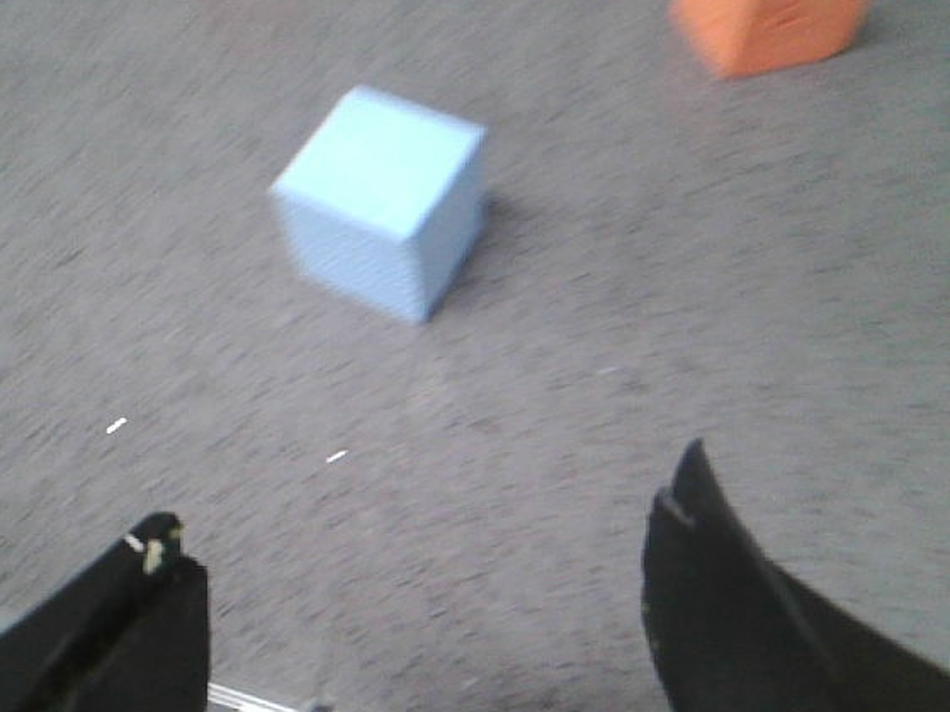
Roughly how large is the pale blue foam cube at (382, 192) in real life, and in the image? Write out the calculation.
Real size ~ 8.3 cm
Opposite edges: (340, 292), (420, 106)
Size in the image = sqrt((420 - 340)**2 + (292 - 106)**2) = 202 px
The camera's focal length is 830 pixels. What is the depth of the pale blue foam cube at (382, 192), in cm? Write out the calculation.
Depth = focal length * real size / size in the image = 830 * 8.3 / 202 = 34.1 cm
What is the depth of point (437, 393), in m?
0.333
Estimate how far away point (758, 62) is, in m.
0.410
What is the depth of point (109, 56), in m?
0.446
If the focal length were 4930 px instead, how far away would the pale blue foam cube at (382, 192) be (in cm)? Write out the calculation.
Depth = focal length * real size / size in the image = 4930 * 8.3 / 202 = 202.6 cm
